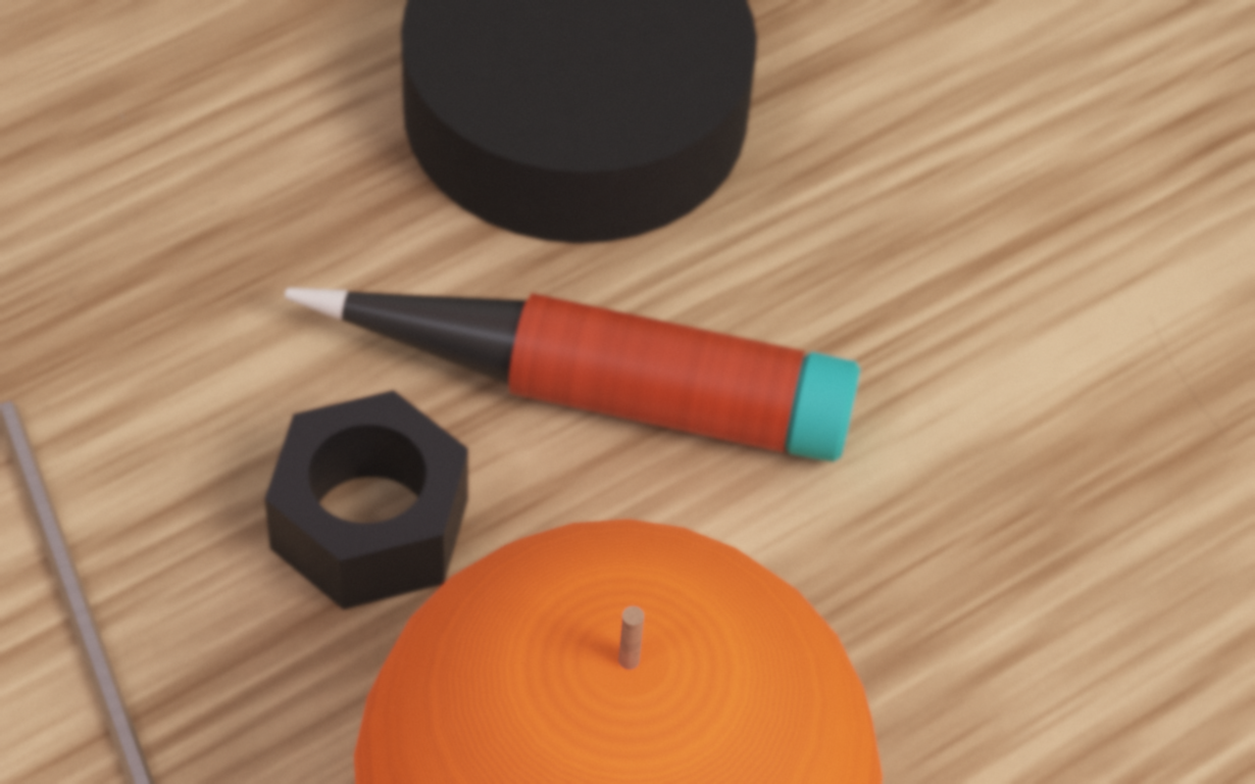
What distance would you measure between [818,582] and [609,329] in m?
0.047

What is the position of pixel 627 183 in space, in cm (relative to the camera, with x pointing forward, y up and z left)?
(43.0, 3.2, 0.0)

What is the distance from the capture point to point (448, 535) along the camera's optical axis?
0.398m

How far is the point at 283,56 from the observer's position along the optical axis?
461mm

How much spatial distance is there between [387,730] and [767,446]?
9.6 cm

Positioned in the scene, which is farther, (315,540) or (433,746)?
(315,540)

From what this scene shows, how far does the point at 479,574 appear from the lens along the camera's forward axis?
34.6 cm

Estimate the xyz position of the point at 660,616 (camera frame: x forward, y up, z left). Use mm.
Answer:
(334, -26, -4)

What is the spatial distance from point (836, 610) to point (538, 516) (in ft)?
0.148

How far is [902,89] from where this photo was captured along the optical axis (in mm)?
463

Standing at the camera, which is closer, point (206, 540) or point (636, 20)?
point (206, 540)

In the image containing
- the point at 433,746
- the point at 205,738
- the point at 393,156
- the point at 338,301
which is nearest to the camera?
the point at 433,746

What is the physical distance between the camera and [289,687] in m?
0.394

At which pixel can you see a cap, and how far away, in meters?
[577,109], 0.434 meters

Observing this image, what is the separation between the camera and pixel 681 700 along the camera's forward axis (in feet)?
1.075

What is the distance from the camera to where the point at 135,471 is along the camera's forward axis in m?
0.413

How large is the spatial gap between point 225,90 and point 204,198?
0.073 ft

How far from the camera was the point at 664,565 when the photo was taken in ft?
1.116
